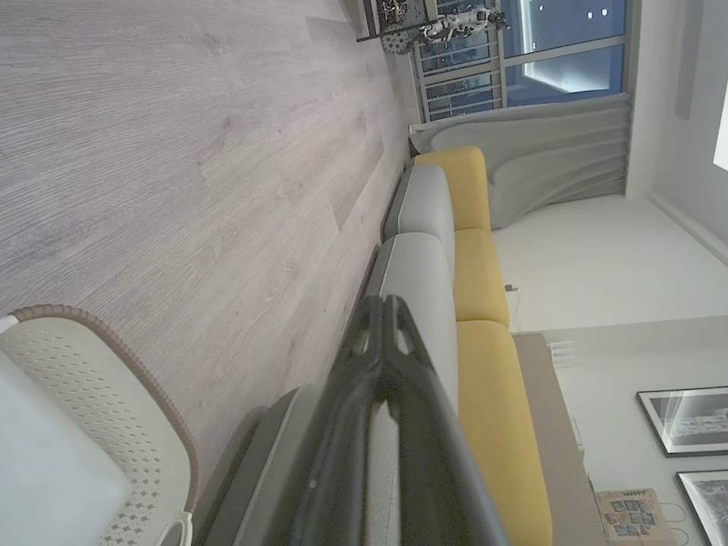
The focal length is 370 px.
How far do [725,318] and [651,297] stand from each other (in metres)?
0.420

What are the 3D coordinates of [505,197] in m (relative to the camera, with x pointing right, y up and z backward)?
(1.386, 0.745, -3.544)

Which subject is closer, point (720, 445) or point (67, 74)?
point (67, 74)

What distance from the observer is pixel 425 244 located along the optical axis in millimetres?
1782

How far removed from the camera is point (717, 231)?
2696mm

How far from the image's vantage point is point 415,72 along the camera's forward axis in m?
3.469

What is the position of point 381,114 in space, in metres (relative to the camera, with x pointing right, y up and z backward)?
(0.111, 1.054, -2.426)

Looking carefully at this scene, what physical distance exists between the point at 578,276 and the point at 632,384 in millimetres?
857

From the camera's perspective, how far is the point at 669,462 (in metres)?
1.765

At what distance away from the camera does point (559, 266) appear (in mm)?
2866

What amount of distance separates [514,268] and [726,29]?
238.7 cm

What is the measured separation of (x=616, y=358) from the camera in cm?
234.6

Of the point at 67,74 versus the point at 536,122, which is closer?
the point at 67,74

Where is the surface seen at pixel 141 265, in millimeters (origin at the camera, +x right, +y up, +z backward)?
(-345, 13, -600)

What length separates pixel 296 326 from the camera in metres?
1.059

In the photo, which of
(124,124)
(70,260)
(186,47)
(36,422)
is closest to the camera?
(36,422)

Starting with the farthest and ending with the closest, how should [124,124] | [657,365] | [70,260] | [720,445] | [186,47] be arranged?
[657,365], [720,445], [186,47], [124,124], [70,260]

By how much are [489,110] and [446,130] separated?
0.572m

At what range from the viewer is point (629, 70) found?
3.091 m

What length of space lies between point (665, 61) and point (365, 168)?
3063mm

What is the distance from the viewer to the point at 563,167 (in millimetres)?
3441

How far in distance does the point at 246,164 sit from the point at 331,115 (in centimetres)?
73.3

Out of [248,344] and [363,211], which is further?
[363,211]
